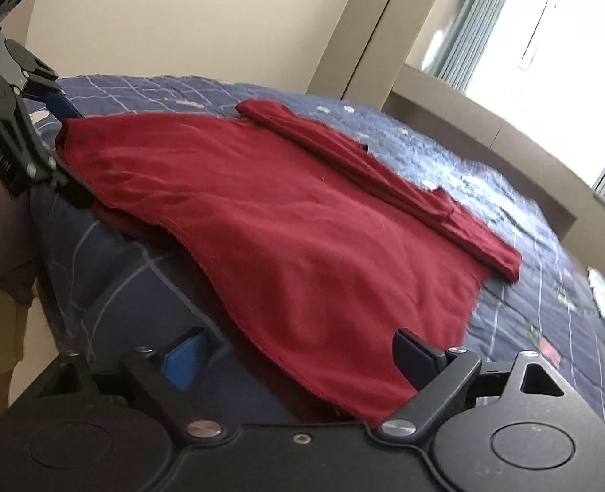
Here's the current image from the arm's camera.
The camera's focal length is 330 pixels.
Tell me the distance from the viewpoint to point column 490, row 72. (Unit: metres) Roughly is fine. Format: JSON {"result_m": 1.93}
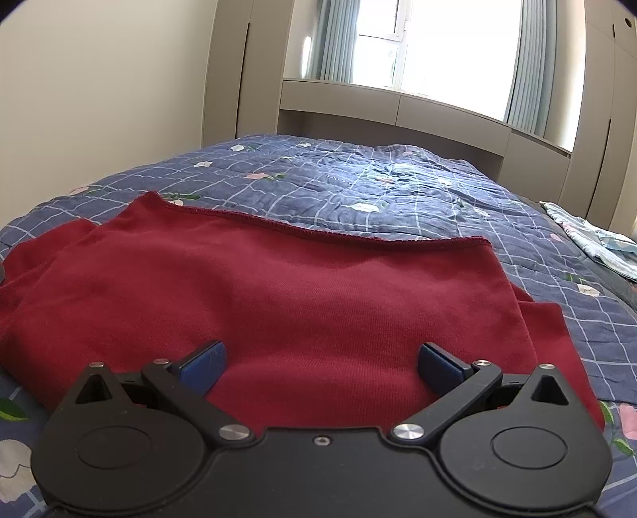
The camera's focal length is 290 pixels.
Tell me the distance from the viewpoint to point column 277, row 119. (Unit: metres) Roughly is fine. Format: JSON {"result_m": 1.64}
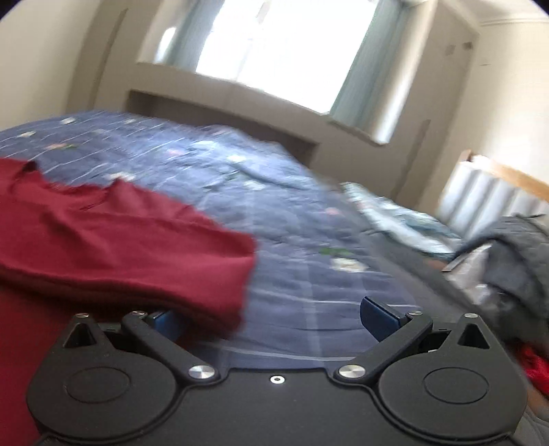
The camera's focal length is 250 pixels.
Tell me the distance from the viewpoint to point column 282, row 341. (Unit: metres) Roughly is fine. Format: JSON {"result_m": 0.17}
